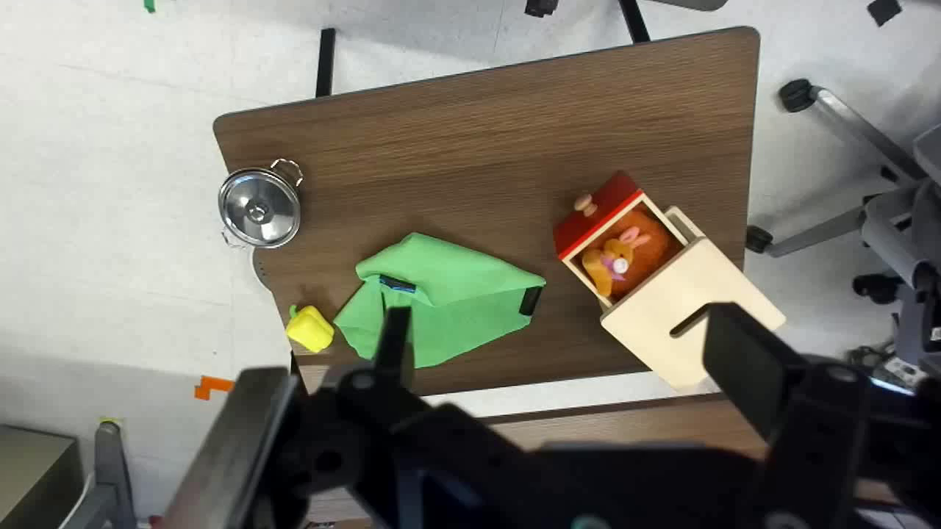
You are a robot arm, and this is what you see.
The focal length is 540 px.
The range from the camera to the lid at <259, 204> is 62.3 cm.
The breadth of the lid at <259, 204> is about 9.0 cm.
